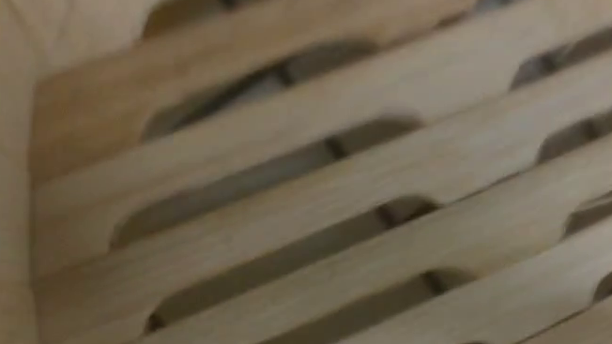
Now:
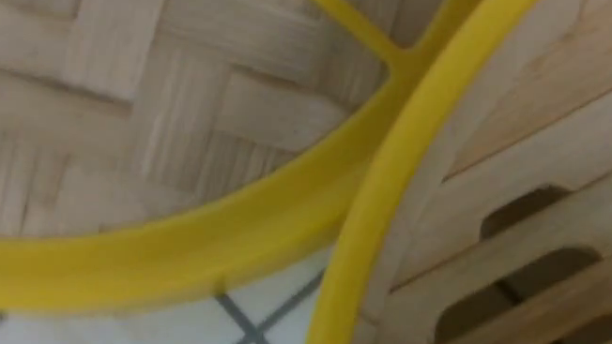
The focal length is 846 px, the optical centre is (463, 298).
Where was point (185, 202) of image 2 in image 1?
out of view
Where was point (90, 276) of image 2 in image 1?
out of view
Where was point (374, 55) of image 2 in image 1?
out of view
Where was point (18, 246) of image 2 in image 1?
out of view
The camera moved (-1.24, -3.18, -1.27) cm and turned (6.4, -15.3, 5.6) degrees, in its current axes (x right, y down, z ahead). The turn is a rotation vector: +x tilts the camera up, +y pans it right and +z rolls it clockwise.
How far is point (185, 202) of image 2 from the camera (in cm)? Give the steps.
Match in image 1: out of view, so can't triangulate
Depth ≈ 17.1 cm
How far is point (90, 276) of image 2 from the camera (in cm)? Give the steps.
Match in image 1: out of view, so can't triangulate
Depth ≈ 16.9 cm
